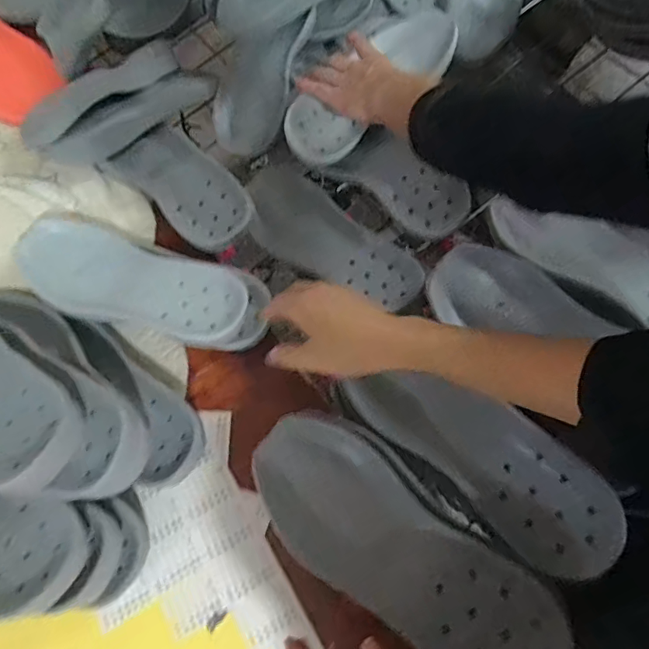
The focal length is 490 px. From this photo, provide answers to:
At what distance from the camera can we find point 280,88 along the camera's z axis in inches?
26.67

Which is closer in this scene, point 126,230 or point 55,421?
point 55,421

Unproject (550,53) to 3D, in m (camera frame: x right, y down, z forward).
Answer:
(0.351, -0.421, 0.766)

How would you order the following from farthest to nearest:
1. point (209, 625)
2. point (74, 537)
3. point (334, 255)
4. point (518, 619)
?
1. point (334, 255)
2. point (209, 625)
3. point (74, 537)
4. point (518, 619)

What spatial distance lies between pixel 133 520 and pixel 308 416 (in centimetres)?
20.7

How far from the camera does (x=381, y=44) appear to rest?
67.1 centimetres

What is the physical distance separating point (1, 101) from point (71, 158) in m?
0.148

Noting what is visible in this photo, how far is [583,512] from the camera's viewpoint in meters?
0.406

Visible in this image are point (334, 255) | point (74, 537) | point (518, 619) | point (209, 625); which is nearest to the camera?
point (518, 619)

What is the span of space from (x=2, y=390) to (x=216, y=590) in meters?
0.282

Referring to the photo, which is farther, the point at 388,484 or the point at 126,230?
the point at 126,230

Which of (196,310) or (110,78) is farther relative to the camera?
(110,78)

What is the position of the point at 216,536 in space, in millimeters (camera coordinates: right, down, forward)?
(-113, 223, 516)

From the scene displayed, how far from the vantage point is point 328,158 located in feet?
2.058

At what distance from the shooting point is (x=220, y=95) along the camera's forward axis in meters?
0.681

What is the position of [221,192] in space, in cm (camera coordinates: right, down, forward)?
(-13.0, -16.7, 62.1)

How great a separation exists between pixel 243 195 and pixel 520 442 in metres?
0.424

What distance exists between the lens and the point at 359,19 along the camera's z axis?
0.693 metres

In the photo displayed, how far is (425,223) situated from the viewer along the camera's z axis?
61.1 centimetres

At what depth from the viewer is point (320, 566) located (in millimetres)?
433

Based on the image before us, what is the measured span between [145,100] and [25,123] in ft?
0.497

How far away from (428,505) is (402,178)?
1.289 feet

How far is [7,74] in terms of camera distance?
0.692 m
